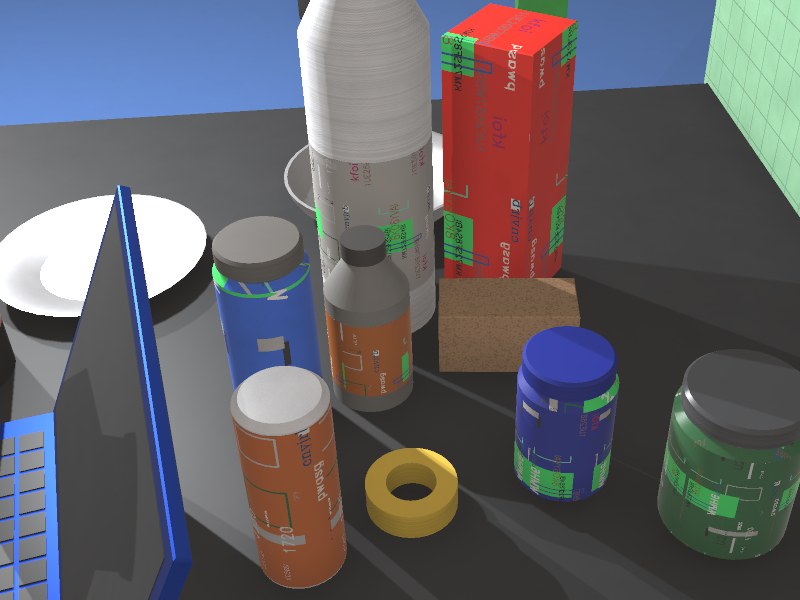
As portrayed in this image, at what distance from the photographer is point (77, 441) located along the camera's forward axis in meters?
0.610

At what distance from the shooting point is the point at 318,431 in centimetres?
52.9

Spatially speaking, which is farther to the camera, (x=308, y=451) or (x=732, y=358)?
(x=732, y=358)

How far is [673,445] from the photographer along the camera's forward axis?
585 millimetres

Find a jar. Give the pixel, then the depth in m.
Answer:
[732, 454], 0.549 m

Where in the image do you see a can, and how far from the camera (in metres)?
[291,474], 0.535 metres

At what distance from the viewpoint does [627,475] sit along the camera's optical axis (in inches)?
25.93

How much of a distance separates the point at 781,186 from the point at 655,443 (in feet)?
1.194

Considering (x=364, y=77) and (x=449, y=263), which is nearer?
(x=364, y=77)

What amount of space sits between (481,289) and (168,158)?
0.428 metres

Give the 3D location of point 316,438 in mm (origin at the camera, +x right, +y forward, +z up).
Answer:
(-44, 530, -72)

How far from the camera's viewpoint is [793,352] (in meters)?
0.749

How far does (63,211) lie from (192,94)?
211.5 centimetres

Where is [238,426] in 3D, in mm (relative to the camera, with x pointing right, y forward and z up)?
(-84, 527, -66)

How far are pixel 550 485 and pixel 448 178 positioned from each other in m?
0.257

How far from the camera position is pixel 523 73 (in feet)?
2.238

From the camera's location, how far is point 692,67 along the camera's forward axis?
2959mm

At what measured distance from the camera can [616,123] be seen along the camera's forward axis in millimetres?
1043
